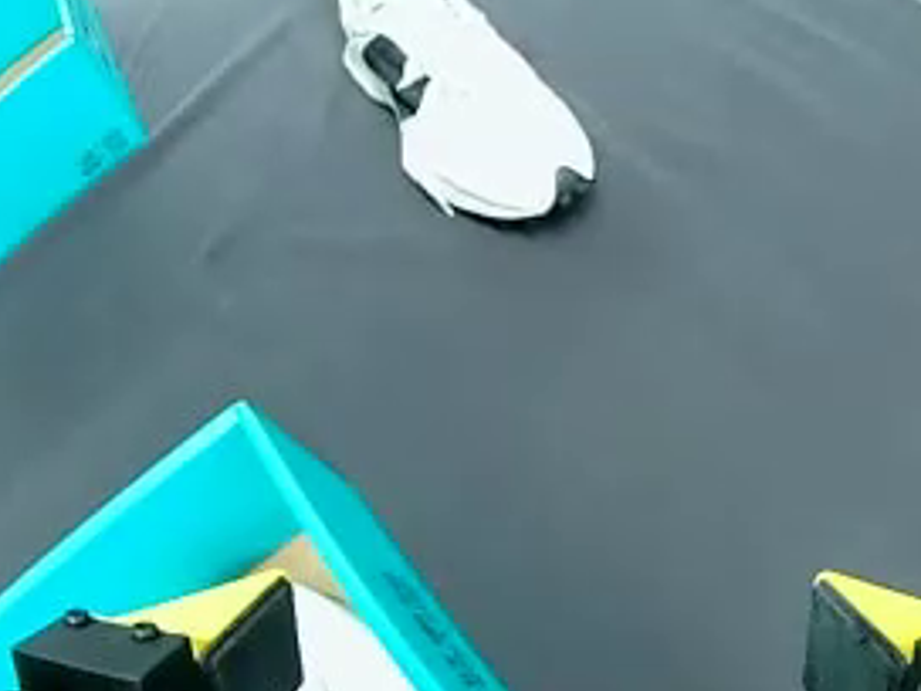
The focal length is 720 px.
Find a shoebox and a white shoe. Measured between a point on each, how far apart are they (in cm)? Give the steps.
Shoebox: at (1, 110), depth ≈ 44.0 cm
White shoe: at (489, 143), depth ≈ 45.5 cm
Difference in the image plane ≈ 41.7 cm
Depth difference = 45.5 − 44.0 = 1.5 cm
Straight-line distance = √(difference in the image plane² + depth difference²) = √(41.7² + 1.5²) = 41.7 cm
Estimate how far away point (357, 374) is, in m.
0.447
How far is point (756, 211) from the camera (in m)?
0.483
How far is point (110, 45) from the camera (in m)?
0.666
